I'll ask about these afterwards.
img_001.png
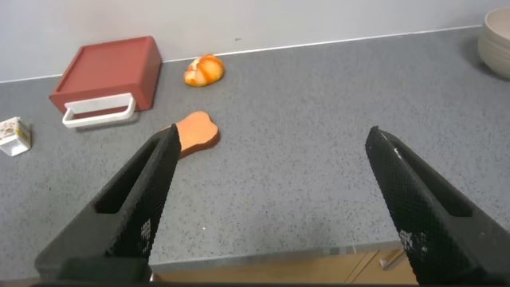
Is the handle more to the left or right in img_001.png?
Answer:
left
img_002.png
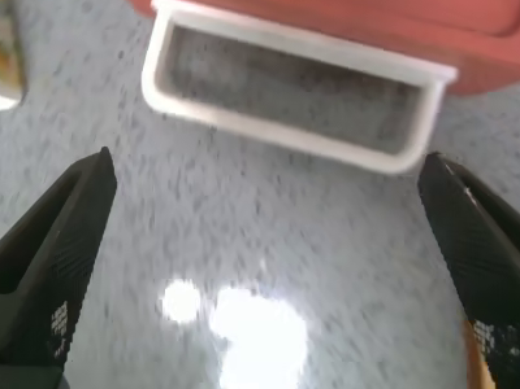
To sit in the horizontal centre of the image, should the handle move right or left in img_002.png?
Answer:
left
